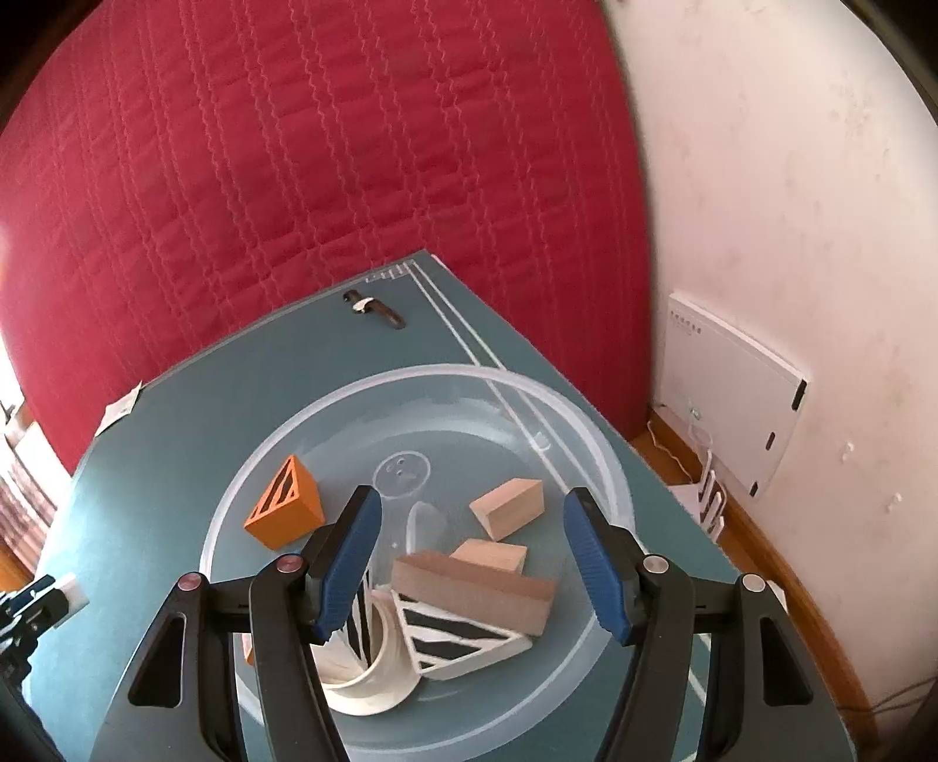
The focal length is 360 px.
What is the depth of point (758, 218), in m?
0.403
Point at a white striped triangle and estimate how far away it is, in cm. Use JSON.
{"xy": [447, 646], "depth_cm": 10.6}
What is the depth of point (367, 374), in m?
0.318
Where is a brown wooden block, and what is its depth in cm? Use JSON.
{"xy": [493, 596], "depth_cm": 11.5}
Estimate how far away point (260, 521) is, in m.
0.170
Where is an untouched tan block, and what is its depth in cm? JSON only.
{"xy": [513, 503], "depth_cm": 16.3}
